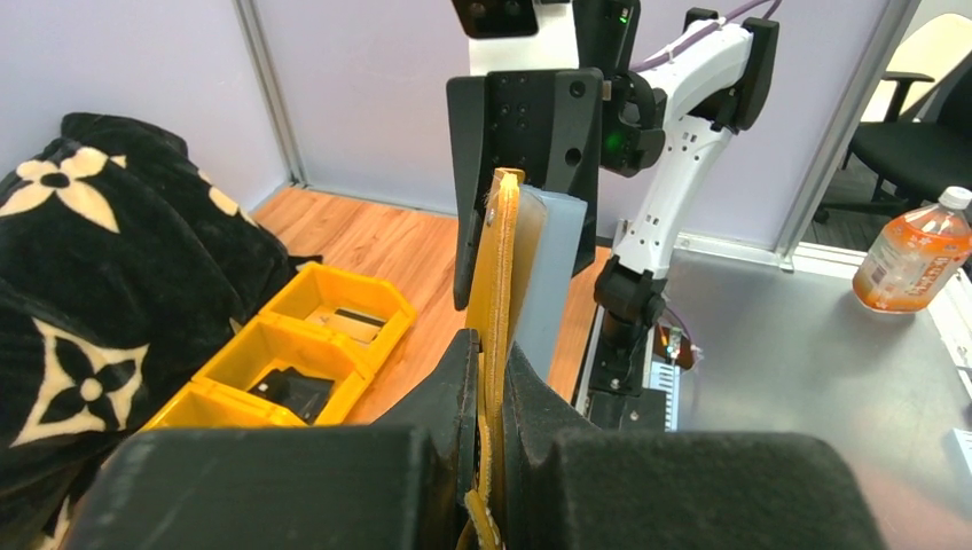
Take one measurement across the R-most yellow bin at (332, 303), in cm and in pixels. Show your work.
True span ≈ 18.6 cm
Edges: (290, 281), (400, 338)
Apparent span = √((400 − 290)² + (338 − 281)²) = 124 px
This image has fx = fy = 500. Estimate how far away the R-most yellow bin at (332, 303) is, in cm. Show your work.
Depth = focal length × true span ÷ apparent span = 500 × 18.6 ÷ 124 = 75.0 cm
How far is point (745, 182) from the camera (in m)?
0.832
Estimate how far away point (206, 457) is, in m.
0.033
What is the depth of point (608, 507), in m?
0.031
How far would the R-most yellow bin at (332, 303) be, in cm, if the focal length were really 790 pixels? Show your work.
Depth = focal length × true span ÷ apparent span = 790 × 18.6 ÷ 124 = 118.5 cm
